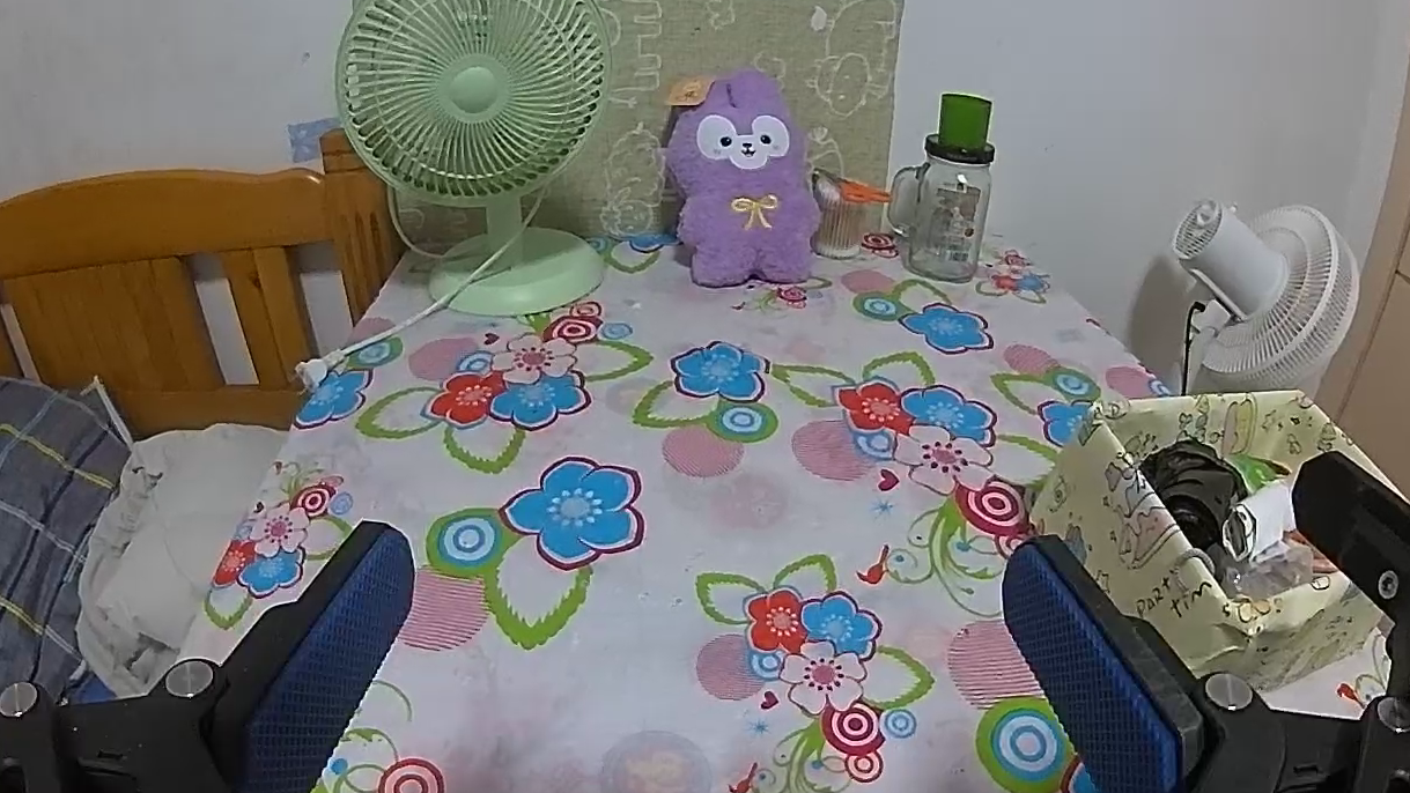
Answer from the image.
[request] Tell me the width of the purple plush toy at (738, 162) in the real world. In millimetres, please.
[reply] 123 mm
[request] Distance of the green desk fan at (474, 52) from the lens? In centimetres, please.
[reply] 47.5 cm
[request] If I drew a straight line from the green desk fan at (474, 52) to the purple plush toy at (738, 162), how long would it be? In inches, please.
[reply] 11.0 in
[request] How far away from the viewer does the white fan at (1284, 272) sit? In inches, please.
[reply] 27.7 in
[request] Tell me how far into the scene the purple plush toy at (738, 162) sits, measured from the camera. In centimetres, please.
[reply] 66.5 cm
